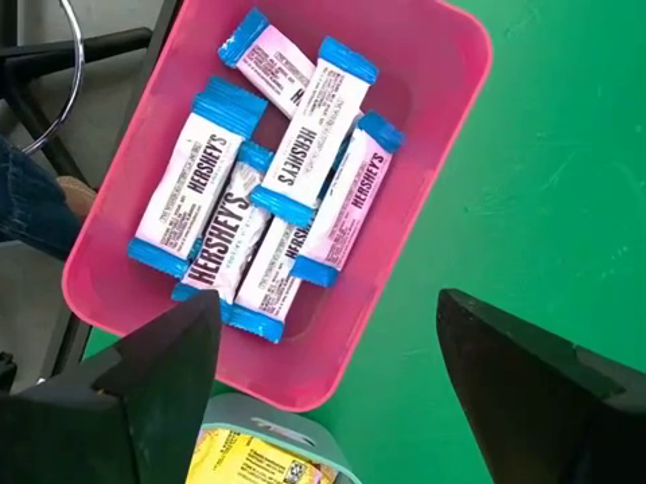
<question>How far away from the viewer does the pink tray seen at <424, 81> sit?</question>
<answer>232mm</answer>
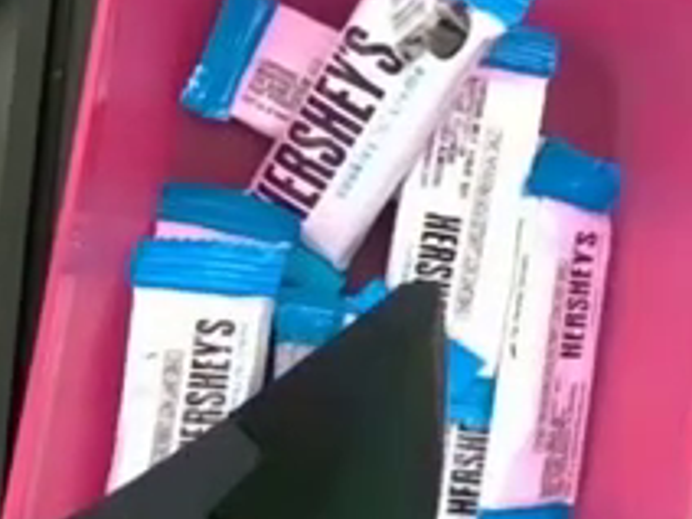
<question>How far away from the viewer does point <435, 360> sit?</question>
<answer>96mm</answer>
